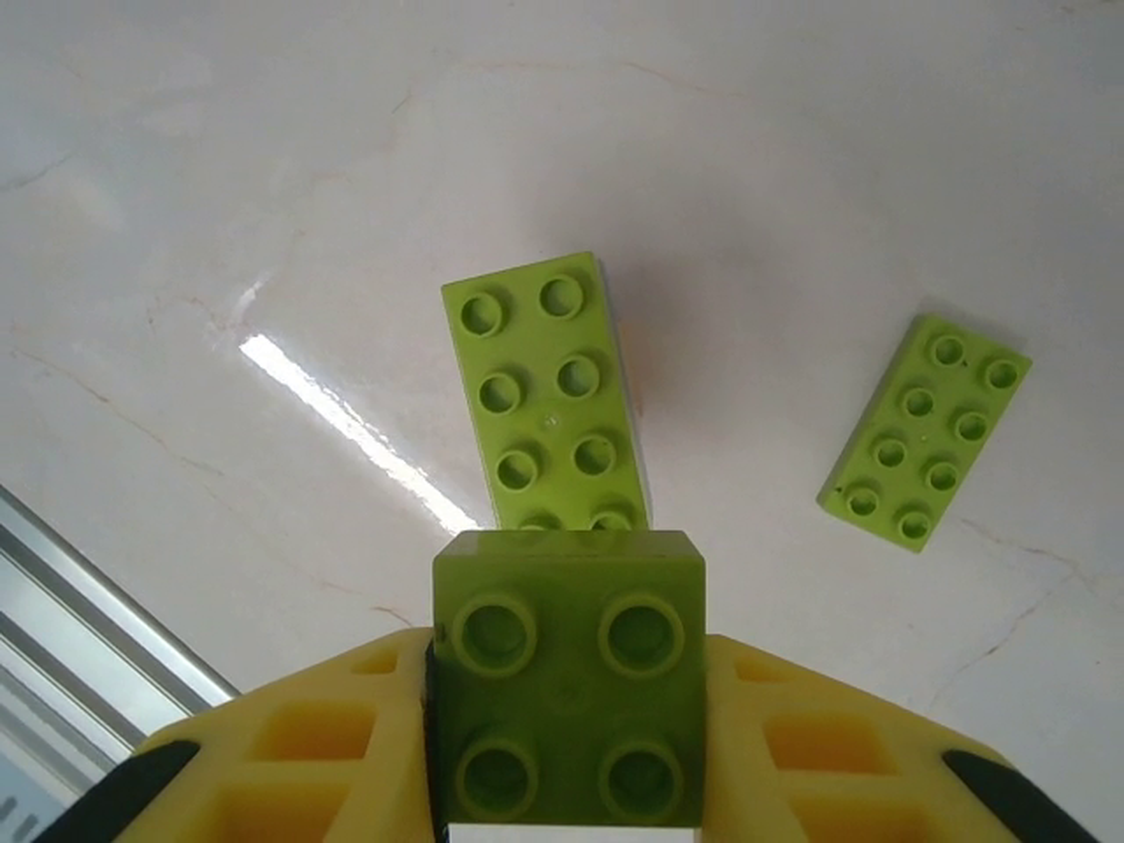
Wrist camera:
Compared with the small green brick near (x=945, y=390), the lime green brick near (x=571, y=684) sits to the left in the photo.
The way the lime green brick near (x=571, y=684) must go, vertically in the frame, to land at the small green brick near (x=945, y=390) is up.
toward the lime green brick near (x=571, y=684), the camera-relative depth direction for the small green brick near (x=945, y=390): closer
